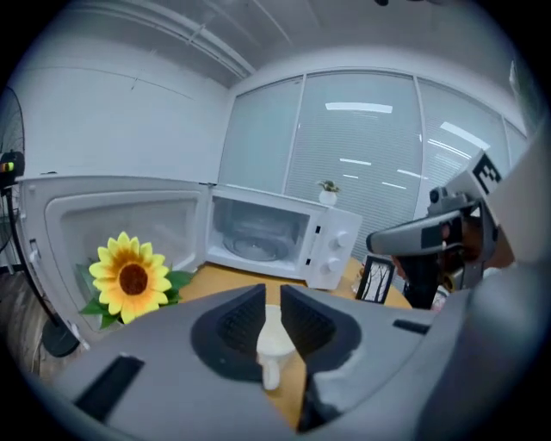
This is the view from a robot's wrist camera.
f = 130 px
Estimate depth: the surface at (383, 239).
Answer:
11 centimetres
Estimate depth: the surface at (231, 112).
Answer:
159 centimetres
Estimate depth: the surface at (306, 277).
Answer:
38 centimetres
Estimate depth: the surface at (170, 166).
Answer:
130 centimetres
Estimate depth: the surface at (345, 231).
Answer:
32 centimetres
